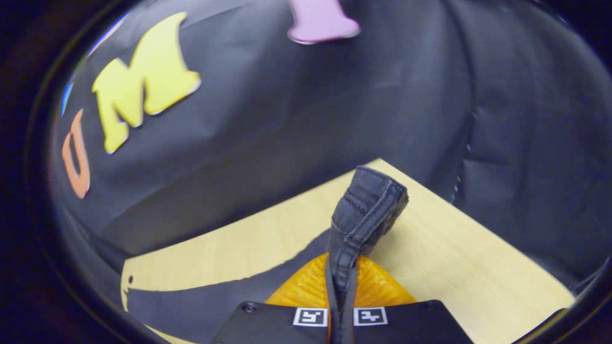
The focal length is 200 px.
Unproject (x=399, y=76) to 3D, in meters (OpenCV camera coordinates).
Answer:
(0.221, -0.277, 0.394)

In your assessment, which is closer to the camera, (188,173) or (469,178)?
(188,173)

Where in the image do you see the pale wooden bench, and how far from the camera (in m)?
[467, 274], 0.131 m

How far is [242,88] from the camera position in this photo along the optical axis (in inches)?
13.19

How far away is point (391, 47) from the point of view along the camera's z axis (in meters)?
0.355

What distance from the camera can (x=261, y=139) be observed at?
39.1cm

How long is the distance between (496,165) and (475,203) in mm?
208

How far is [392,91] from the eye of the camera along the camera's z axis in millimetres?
411

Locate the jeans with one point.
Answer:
[358,224]

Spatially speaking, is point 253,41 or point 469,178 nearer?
point 253,41

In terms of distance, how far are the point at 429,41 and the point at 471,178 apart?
587 millimetres

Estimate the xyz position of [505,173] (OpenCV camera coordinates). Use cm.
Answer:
(70.3, 0.5, 42.8)

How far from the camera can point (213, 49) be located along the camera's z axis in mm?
287

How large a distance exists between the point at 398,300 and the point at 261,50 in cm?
44.1

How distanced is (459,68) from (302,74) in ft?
1.682

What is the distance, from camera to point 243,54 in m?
0.306

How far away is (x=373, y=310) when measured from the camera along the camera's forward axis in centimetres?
6.0

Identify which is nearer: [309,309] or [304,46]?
[309,309]

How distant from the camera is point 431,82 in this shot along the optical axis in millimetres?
417
